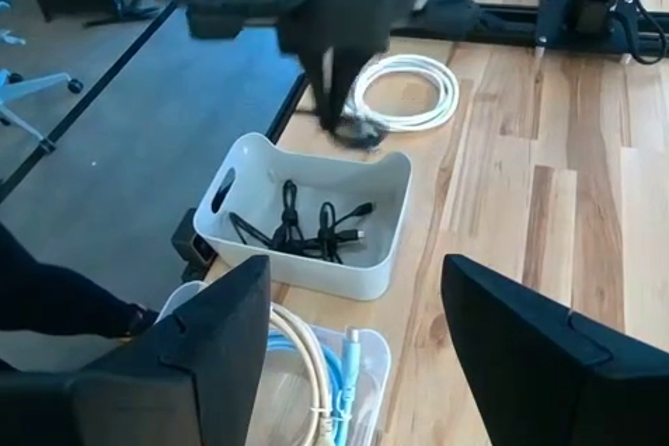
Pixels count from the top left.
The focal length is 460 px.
1. Set the gripper width for the white bin at <349, 184>: how wide is it?
About 205 millimeters.
2. Tell me the distance from the viewpoint to the white bin at <349, 184>.
About 519 millimeters.
